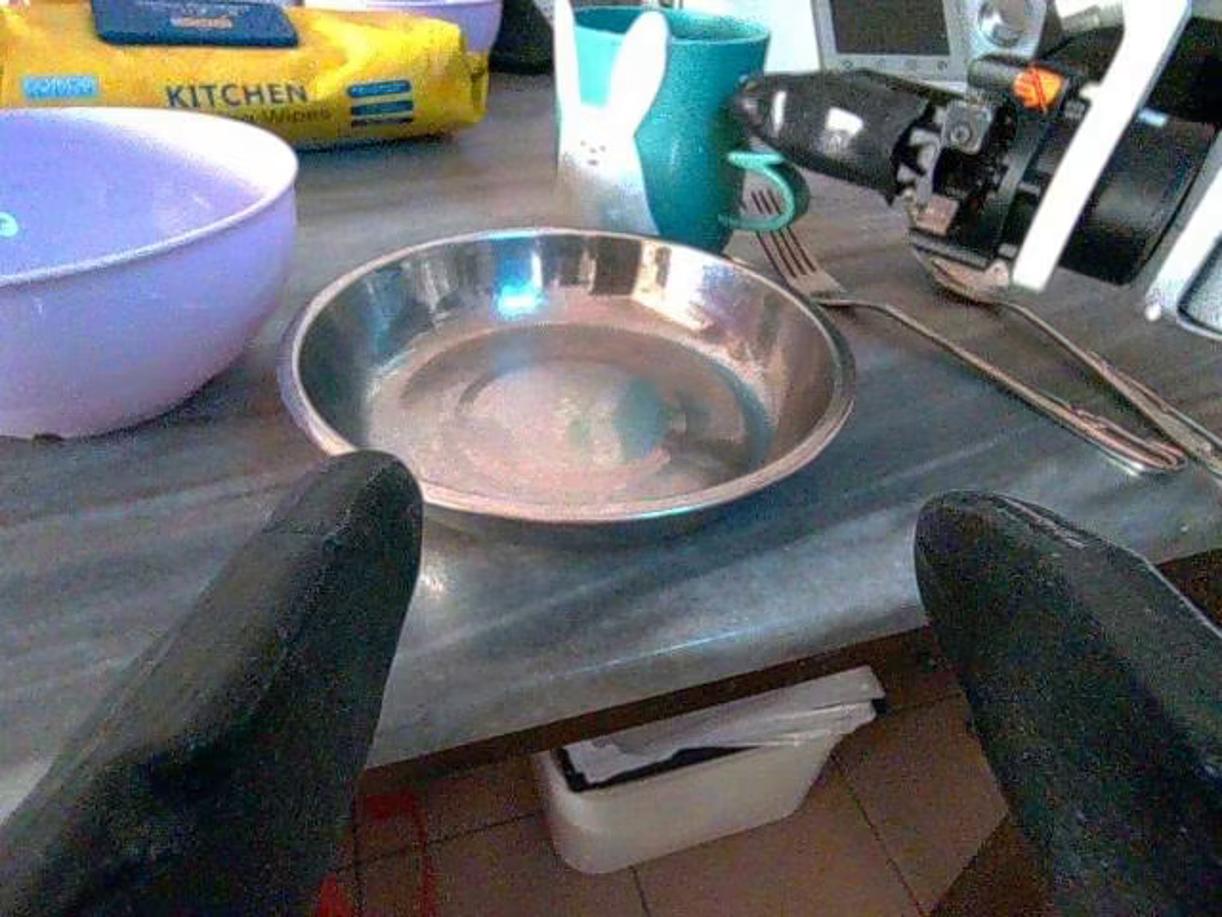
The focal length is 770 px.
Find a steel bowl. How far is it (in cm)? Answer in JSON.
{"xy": [575, 365], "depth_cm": 25.1}
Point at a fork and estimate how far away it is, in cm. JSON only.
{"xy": [982, 365], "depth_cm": 26.5}
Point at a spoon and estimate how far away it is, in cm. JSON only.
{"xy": [1135, 390], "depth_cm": 25.9}
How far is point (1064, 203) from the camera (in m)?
0.21
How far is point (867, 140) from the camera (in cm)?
23.0
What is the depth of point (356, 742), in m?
0.08
